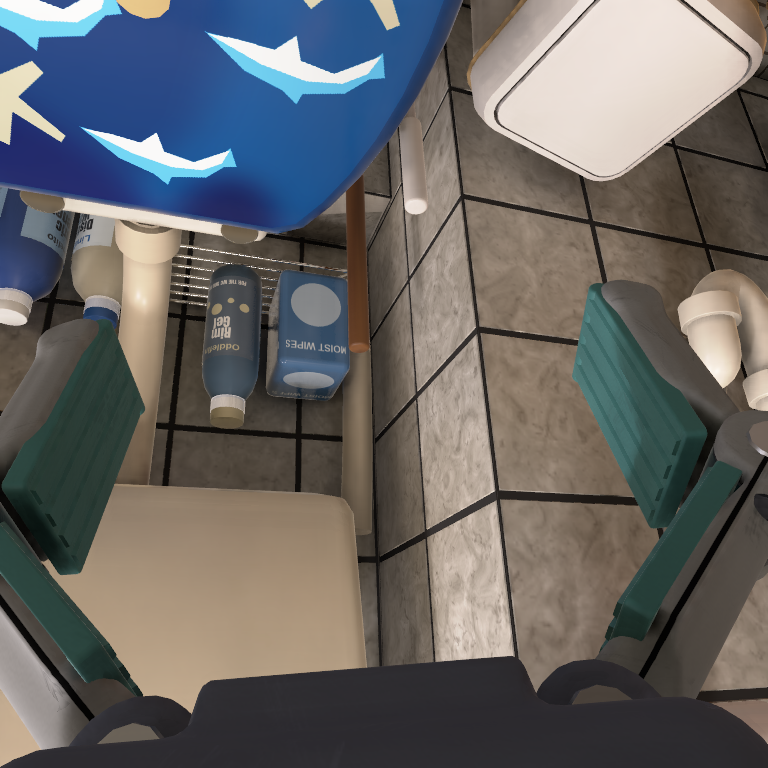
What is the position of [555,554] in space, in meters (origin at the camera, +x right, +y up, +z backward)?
(0.135, -0.134, -0.497)

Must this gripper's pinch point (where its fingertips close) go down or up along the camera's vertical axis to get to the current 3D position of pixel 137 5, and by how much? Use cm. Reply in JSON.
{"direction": "up", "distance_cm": 13.9}

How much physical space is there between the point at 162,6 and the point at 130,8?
13mm

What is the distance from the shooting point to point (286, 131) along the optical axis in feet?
1.403

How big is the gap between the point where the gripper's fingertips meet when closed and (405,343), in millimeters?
613

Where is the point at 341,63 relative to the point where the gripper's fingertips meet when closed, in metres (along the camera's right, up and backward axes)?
(-0.020, 0.186, -0.246)

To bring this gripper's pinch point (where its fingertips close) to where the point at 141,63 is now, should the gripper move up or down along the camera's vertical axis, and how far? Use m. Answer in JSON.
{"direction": "up", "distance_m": 0.183}

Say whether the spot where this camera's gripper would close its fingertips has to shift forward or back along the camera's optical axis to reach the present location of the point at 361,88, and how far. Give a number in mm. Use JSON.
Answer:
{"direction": "forward", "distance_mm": 263}

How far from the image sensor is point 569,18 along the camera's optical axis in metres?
0.487

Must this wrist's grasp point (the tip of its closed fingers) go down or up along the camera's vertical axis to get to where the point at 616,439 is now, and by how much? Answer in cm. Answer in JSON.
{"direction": "down", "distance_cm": 1.9}

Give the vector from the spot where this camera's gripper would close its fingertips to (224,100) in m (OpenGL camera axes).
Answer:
(-0.096, 0.173, -0.267)

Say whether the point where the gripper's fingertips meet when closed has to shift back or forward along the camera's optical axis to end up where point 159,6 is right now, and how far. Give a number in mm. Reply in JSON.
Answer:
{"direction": "forward", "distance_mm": 111}

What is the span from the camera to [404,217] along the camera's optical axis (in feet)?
2.628

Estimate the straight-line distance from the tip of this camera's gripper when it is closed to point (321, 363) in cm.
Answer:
58.1

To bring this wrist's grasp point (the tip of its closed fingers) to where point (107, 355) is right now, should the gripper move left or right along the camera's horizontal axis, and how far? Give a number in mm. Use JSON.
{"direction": "left", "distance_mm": 48}

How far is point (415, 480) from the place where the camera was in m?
0.673

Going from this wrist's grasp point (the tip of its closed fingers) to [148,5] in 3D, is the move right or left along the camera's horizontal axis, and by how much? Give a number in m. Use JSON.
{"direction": "left", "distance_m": 0.086}

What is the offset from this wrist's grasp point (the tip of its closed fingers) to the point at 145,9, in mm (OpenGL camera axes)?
(-87, 139, -112)
